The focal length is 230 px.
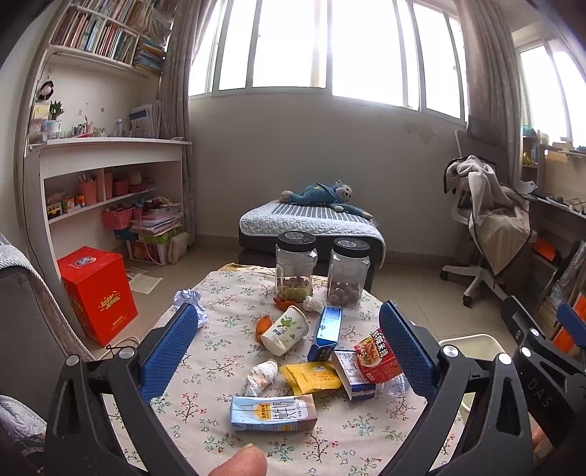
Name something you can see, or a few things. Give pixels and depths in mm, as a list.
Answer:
- round table (223, 293): 586 mm
- blue box (327, 331): 390 mm
- small white box (350, 374): 320 mm
- tipped paper cup (286, 330): 388 mm
- milk carton (273, 408): 253 mm
- crumpled tissue (261, 374): 322 mm

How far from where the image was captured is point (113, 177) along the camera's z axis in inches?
39.96

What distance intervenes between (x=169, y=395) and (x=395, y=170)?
1507 mm

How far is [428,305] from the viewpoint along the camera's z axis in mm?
978

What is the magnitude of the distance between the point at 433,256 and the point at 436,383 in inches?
66.03

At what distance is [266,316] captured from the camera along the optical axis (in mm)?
482

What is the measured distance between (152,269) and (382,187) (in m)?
1.51

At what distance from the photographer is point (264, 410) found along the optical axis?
249mm

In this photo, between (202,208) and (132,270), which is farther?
(202,208)

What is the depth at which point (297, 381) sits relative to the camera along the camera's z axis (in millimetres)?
304

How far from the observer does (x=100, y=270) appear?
1.919ft

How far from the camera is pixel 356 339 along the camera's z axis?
44.2 cm

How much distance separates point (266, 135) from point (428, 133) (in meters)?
1.07

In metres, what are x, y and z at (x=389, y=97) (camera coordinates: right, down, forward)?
(0.670, -0.958, 1.160)

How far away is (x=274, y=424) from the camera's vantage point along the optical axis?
0.749 ft

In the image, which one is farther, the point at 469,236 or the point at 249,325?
the point at 469,236

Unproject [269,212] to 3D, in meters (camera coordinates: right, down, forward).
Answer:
(-0.083, -0.128, 0.950)
